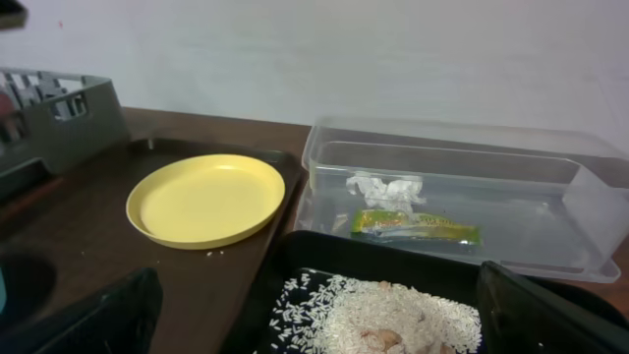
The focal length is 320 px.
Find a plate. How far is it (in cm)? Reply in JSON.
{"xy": [206, 201], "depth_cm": 39.9}
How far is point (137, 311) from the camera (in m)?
0.084
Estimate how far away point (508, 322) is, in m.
0.079
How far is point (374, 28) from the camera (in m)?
0.508
